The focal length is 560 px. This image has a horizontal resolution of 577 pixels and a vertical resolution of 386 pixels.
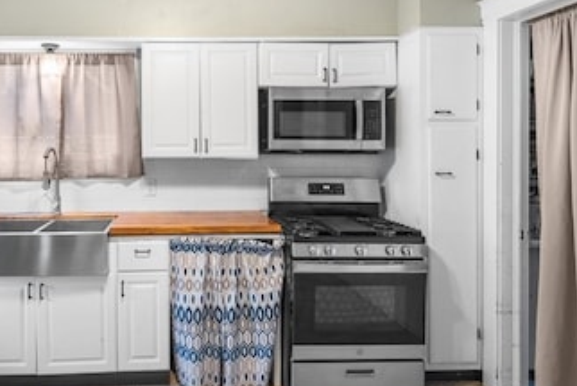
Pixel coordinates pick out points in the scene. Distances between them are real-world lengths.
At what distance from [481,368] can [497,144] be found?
127 centimetres

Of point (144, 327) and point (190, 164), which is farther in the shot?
point (190, 164)

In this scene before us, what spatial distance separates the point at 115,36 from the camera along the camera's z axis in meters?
3.31

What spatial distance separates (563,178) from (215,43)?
194 centimetres

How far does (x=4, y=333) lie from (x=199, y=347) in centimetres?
106

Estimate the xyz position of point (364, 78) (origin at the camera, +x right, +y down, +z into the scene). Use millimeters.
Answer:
(440, -702, 3523)

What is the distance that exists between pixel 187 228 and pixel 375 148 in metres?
1.24

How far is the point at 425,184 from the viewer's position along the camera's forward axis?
337 centimetres

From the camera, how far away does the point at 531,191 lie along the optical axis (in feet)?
11.6

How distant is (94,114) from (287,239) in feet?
4.87

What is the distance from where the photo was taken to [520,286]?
3324mm

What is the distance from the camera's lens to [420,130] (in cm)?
339

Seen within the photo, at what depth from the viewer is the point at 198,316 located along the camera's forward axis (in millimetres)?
3021

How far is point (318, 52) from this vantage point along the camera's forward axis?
3.45 meters

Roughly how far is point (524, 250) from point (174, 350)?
1.97 metres

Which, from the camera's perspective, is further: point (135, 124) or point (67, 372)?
point (135, 124)

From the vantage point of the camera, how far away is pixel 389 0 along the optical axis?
144 inches

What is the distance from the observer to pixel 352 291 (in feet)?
10.2

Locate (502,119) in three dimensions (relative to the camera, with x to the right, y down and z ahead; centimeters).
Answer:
(111, -40, 325)

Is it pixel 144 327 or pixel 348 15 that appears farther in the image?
pixel 348 15

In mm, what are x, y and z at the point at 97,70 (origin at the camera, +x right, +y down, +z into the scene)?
(-1231, -787, 3440)
